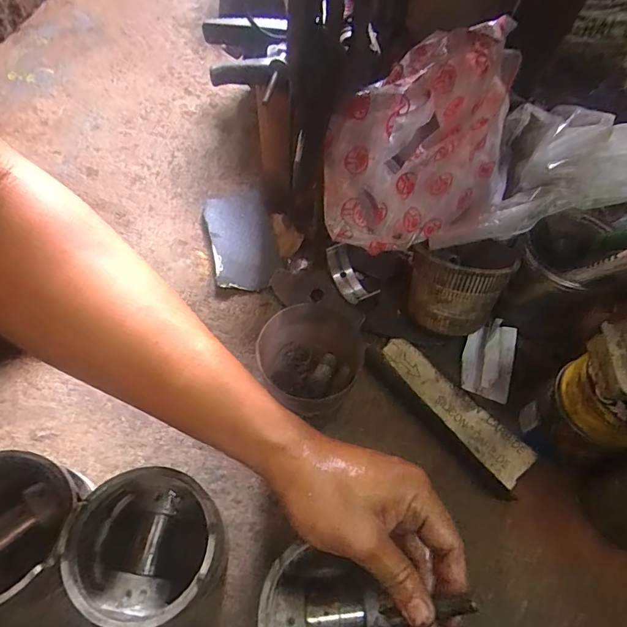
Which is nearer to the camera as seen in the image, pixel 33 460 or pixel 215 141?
pixel 33 460

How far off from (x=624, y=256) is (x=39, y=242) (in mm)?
408

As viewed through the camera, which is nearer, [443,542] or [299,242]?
[443,542]

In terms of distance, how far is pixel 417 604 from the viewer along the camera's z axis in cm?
25.3

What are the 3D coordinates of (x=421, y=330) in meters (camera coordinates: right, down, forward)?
(0.108, 0.017, 0.452)

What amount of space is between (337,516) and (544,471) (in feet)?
0.747

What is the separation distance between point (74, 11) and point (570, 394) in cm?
95.6

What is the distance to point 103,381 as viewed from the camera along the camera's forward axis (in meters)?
0.274

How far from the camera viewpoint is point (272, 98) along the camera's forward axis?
43.6 cm

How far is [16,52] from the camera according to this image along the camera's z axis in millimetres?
707

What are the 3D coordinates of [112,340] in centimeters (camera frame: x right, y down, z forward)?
(-11.5, 1.6, 25.8)

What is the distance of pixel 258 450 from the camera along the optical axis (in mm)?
271

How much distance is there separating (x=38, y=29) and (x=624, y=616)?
41.85 inches

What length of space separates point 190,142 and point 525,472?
552 millimetres

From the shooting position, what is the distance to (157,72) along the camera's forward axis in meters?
0.697

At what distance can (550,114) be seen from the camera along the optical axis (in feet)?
1.405

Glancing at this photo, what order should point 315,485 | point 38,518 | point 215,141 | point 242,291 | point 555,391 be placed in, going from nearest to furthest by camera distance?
point 315,485 < point 38,518 < point 555,391 < point 242,291 < point 215,141

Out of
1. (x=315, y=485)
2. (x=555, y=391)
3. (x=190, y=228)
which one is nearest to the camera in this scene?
(x=315, y=485)

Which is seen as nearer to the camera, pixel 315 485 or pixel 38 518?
pixel 315 485

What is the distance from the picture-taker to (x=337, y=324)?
0.367m

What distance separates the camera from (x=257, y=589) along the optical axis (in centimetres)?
34.6

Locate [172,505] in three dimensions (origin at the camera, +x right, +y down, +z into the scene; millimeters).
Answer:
(-97, 132, 311)

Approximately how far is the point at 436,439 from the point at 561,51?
0.619 metres
